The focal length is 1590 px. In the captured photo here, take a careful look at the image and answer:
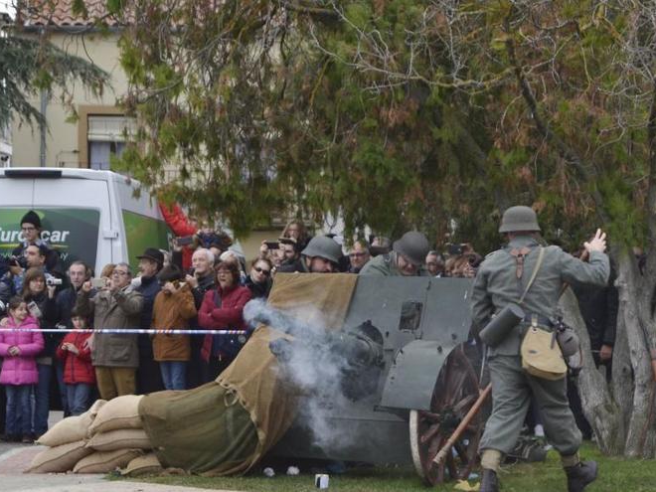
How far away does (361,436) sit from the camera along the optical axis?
11.4 m

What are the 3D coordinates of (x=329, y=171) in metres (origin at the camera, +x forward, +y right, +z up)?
(14.04, 0.01, 0.66)

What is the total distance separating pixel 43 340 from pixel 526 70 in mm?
5708

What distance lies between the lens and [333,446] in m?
11.5

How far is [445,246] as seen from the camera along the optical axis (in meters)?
19.0

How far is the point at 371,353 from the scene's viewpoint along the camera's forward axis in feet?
37.2

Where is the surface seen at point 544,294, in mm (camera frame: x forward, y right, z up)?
(10362, 1405, -317)

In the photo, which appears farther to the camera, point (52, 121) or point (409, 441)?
point (52, 121)

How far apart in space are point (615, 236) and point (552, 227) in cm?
470

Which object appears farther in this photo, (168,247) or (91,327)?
(168,247)

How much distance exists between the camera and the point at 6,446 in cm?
1483

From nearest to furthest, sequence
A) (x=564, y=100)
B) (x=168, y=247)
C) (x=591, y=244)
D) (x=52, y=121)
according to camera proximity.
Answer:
(x=591, y=244)
(x=564, y=100)
(x=168, y=247)
(x=52, y=121)

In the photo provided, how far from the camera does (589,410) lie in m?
13.6

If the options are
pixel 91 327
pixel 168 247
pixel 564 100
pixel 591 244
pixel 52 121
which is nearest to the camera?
pixel 591 244

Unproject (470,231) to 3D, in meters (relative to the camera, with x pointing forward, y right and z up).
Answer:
(20.64, 1.85, 0.19)

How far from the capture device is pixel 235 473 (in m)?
11.6

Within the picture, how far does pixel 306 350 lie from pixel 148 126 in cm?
380

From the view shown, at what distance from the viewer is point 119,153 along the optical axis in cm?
1504

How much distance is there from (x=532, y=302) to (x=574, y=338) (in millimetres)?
371

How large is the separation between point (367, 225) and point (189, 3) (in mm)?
3318

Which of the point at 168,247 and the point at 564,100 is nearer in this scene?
the point at 564,100

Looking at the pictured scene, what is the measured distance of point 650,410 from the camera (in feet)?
43.5

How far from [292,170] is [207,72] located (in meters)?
1.20
